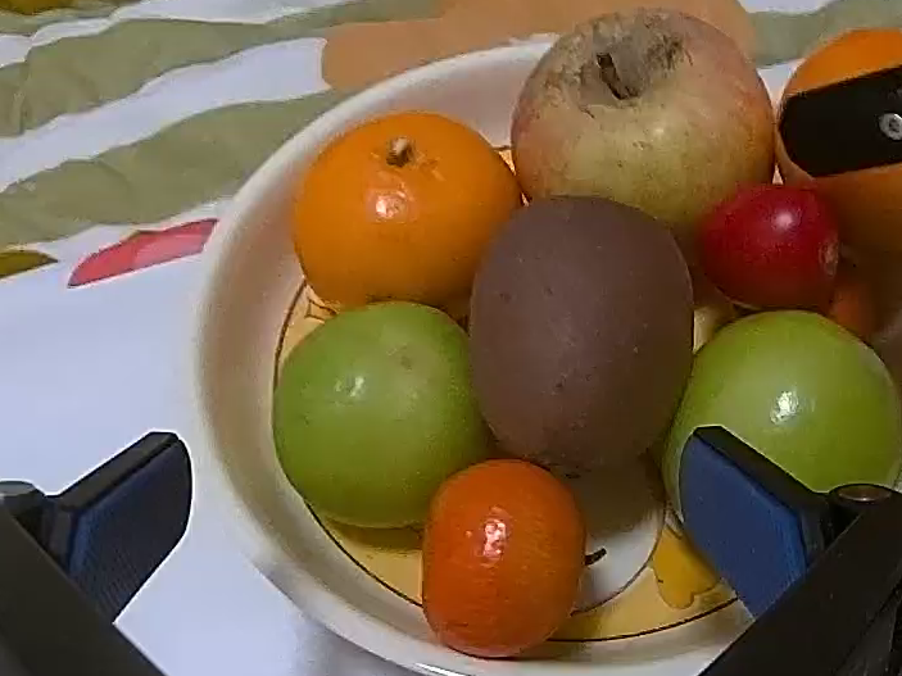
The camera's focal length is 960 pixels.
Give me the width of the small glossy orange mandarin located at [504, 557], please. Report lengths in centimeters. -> ~3.2cm
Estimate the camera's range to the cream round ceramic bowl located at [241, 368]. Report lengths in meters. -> ~0.245m
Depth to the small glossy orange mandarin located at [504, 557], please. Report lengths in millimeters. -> ~170mm
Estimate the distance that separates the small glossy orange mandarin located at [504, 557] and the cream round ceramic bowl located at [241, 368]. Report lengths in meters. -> ~0.101m
